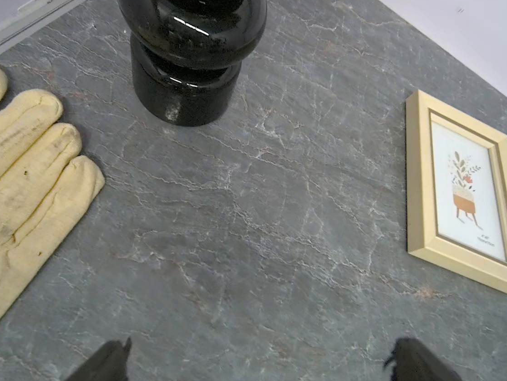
forward end effector travel left to the black vase (inches):
6.1
claw alignment to the black vase (inches):
1.5 left / 3.8 up
